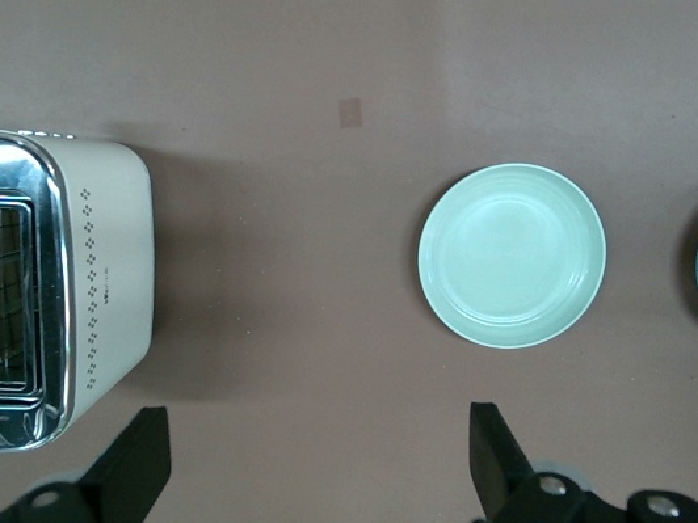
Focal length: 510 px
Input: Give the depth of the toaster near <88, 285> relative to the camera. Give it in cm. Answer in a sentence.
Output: The distance from the camera to the toaster near <88, 285> comes out to 40.3 centimetres.
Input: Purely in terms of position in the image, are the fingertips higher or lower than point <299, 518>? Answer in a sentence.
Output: The fingertips are higher in the image.
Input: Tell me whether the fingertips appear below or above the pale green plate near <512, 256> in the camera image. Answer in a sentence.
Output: The fingertips appear below the pale green plate near <512, 256> in the camera image.
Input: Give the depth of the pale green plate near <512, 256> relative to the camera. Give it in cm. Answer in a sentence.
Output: The distance from the camera to the pale green plate near <512, 256> comes out to 55.1 centimetres.
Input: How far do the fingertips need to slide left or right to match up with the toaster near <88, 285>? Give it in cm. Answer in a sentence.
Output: The side offset from the fingertips to the toaster near <88, 285> works out to 20.2 centimetres to the left.
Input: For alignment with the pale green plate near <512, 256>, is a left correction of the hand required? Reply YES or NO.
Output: NO
